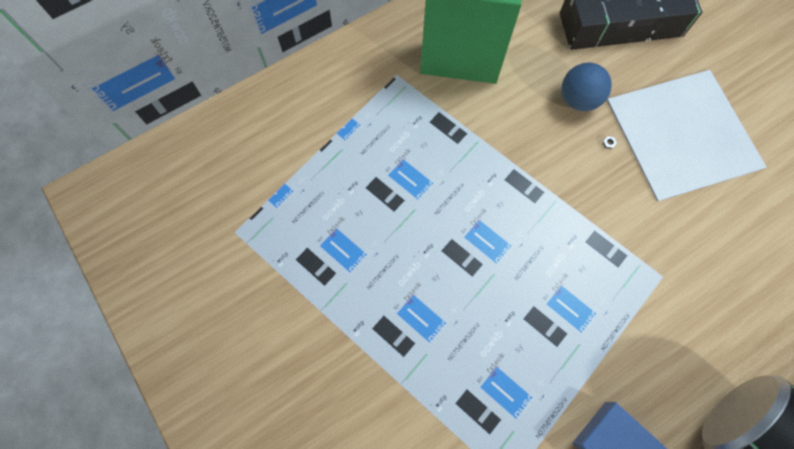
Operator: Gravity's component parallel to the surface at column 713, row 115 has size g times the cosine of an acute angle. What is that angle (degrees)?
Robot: 90°
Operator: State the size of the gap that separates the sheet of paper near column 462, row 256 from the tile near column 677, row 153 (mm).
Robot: 54 mm
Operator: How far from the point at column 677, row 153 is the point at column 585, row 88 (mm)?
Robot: 106 mm
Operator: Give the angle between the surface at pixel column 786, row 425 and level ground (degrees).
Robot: 3°
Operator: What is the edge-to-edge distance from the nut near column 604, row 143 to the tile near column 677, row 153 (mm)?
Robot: 13 mm
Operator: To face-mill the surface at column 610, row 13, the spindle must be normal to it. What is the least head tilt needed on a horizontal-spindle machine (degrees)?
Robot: 90°
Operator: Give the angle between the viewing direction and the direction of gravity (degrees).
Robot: 18°
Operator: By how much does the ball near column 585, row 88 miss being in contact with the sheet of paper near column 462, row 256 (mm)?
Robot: 73 mm
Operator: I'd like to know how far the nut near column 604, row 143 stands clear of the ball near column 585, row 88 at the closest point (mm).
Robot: 27 mm
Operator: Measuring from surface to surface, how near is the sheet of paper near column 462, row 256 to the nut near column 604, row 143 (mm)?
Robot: 67 mm
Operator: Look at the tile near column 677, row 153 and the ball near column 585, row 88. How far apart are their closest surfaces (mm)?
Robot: 11 mm
